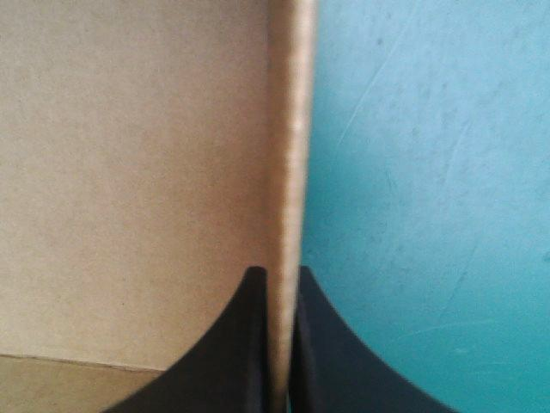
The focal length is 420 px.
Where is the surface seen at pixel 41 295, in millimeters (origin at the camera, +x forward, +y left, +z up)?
(196, 106, -50)

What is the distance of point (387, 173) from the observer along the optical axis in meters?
0.177

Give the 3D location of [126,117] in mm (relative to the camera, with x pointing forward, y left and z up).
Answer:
(172, 59, 28)

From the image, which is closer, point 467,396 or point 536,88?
point 536,88

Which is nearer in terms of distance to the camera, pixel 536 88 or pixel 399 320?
pixel 536 88

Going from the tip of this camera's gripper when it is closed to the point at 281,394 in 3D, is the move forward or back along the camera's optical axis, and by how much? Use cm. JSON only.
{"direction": "back", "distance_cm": 2.6}

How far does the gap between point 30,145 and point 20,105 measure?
0.054 feet

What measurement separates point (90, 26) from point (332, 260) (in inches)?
5.38

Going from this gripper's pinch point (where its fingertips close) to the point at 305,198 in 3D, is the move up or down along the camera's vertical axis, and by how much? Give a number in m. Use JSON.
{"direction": "up", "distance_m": 0.027}

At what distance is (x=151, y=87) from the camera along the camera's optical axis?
0.553ft

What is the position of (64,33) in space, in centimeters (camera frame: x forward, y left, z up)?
(16.5, 8.1, 5.9)

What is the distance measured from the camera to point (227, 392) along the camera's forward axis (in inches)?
2.50

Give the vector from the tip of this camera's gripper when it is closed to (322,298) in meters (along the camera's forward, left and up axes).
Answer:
(-0.022, -0.010, 0.006)

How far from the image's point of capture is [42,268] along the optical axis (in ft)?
0.632

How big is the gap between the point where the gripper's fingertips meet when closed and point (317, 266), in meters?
0.070

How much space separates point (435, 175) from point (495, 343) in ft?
0.279

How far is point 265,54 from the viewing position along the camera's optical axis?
163mm

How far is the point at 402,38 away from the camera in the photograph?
0.163 meters

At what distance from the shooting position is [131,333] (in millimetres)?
199

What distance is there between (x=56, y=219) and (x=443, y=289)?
173 mm

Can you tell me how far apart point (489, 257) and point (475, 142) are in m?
0.051

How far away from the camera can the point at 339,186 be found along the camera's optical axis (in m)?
0.180

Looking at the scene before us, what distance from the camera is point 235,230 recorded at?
182mm

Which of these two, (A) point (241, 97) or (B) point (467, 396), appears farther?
(B) point (467, 396)

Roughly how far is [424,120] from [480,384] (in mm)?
128
